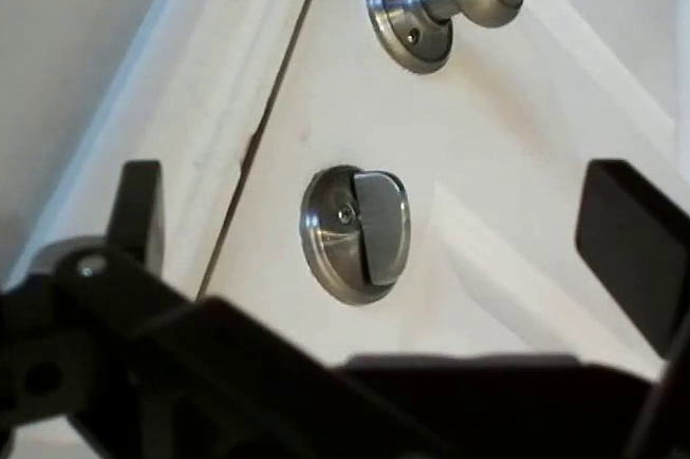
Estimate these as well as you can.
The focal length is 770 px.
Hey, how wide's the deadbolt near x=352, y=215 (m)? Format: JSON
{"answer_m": 0.05}

